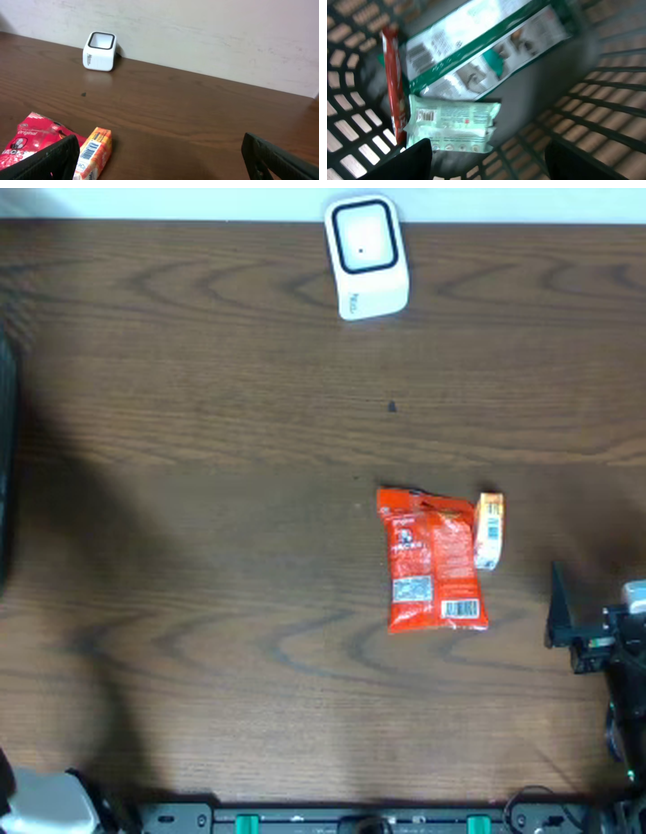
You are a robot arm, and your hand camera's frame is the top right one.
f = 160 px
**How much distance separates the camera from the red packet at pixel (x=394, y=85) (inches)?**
9.0 in.

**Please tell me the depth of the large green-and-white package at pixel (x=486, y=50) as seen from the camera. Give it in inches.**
10.3 in.

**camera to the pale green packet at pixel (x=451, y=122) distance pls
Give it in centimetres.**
24.6 cm.

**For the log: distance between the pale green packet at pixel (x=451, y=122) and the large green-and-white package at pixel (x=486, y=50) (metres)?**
0.126 m.

